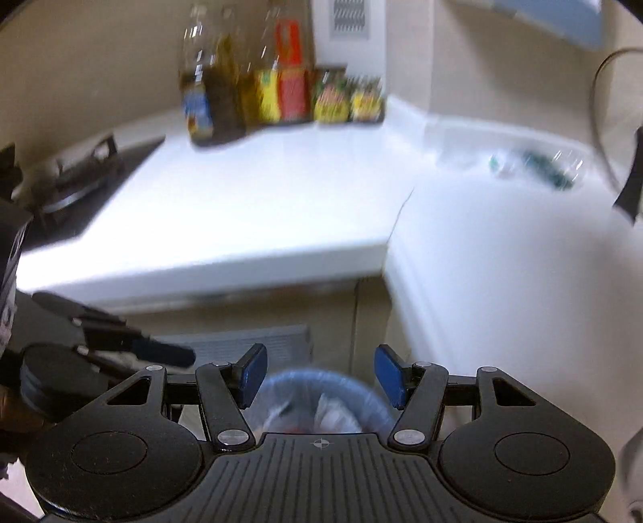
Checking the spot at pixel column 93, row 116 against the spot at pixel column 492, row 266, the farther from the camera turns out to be the spot at pixel column 93, row 116.
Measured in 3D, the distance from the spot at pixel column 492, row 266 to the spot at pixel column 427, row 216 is eight centimetres.
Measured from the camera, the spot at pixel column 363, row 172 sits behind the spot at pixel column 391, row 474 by thirty centimetres.
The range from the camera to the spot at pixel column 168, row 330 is thirty-four centimetres.
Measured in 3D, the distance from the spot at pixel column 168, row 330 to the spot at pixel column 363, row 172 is thirty-one centimetres.
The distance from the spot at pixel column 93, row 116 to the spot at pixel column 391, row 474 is ninety-four centimetres.
